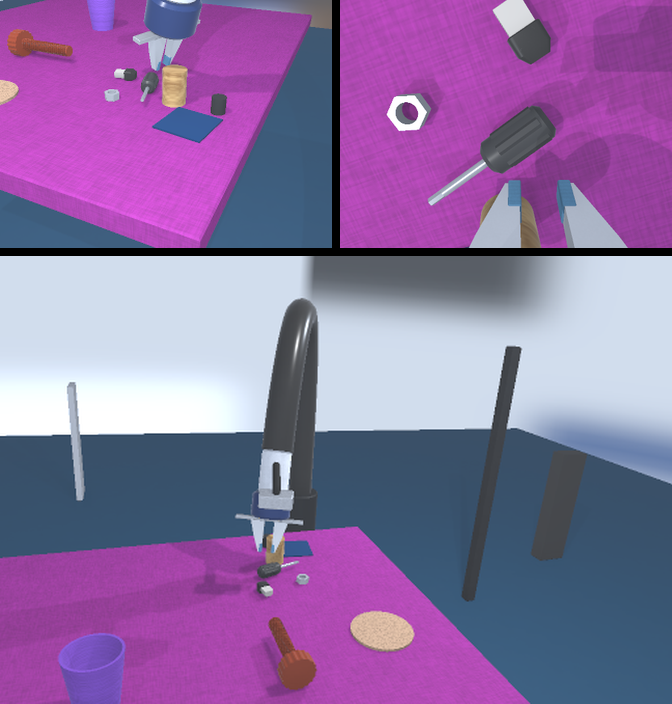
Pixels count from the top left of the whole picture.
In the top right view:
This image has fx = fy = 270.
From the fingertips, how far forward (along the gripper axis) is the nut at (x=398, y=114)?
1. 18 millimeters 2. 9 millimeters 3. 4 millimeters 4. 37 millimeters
4

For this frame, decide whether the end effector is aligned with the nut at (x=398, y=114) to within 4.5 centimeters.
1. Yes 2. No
2

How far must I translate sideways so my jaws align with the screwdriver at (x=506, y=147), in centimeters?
1.5 centimeters to the left

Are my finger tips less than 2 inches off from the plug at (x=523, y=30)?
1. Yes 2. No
2

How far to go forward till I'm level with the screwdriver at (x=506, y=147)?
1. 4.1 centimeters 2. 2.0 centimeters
2

